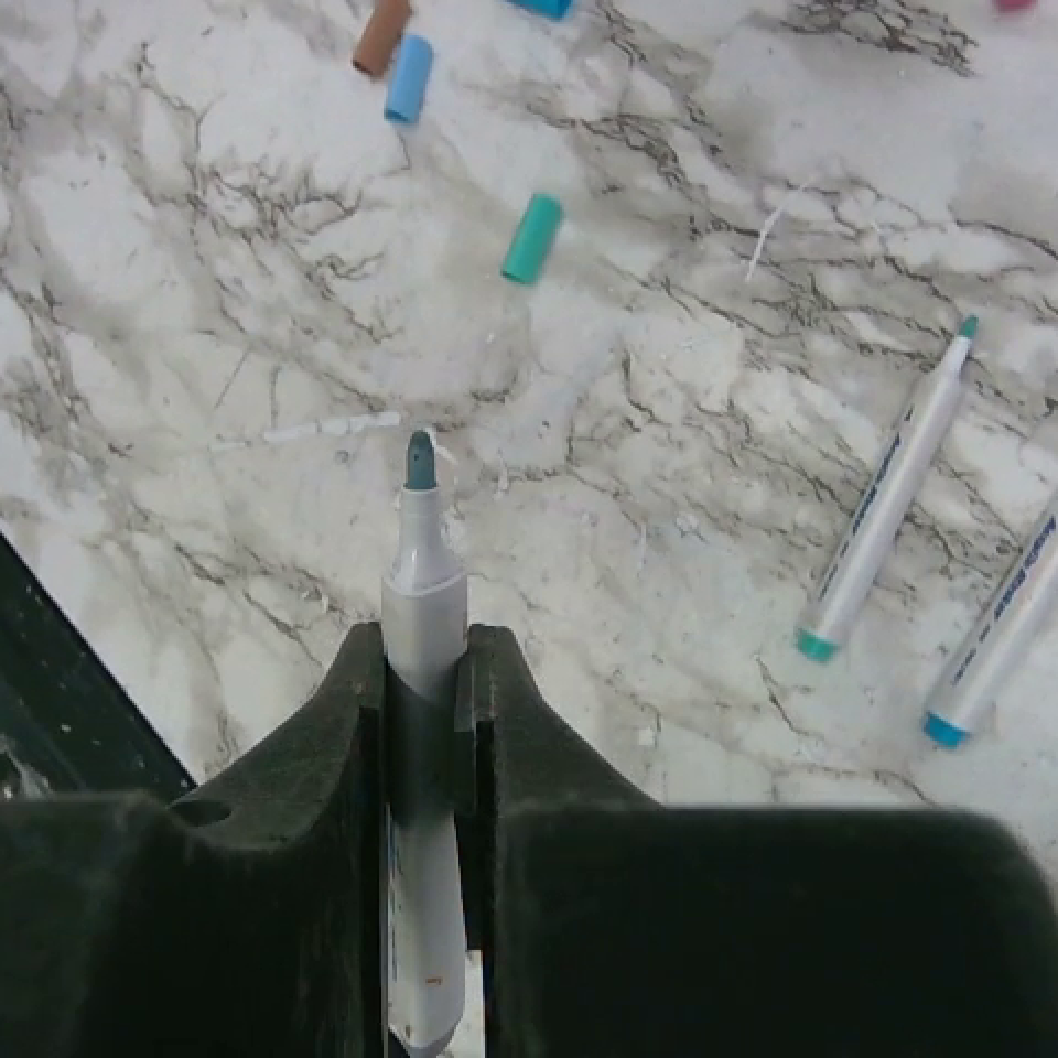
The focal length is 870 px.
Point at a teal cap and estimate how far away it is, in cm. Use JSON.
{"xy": [532, 241], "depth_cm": 31.0}
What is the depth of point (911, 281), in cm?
26.9
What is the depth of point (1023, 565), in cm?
24.8
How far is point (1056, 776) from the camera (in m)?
0.248
